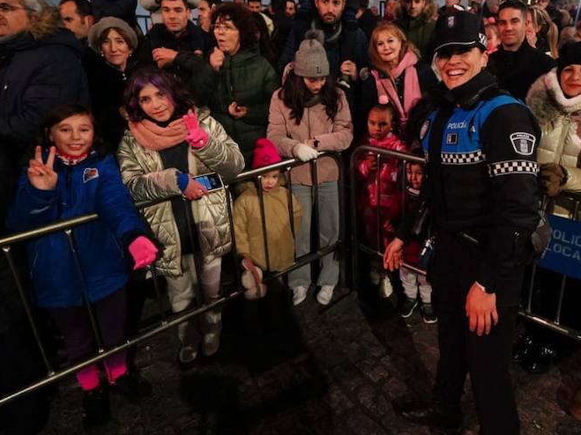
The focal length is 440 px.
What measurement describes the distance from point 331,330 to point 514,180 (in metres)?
2.46

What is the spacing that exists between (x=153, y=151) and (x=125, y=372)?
1600 millimetres

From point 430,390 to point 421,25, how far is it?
4466 mm

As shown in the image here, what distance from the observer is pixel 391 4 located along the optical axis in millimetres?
8189

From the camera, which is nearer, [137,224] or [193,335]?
[137,224]

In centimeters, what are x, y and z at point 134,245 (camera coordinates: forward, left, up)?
(291, 88, -13)

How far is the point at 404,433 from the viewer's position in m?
2.95

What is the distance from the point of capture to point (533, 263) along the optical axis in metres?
2.50

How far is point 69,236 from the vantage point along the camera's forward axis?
10.2 ft

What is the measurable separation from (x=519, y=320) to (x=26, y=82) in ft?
13.5

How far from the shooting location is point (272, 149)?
3.88 m

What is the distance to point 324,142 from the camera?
374 cm

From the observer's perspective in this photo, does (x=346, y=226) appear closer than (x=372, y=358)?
No

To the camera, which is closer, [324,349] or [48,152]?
[48,152]

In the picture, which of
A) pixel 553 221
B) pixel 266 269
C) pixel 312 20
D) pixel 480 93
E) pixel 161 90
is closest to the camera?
pixel 480 93

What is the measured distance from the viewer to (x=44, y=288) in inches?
128

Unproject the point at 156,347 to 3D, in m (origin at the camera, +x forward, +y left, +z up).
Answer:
(4.08, 1.02, -1.01)

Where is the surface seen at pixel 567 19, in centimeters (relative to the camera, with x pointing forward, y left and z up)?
(801, -592, 423)

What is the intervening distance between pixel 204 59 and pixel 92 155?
1.67 meters

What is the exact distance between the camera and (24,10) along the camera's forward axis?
3.54 meters

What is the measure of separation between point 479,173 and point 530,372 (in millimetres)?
2054

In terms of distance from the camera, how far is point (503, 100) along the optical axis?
1902 mm

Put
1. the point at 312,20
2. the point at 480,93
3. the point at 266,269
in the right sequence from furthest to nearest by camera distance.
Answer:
the point at 312,20 > the point at 266,269 > the point at 480,93
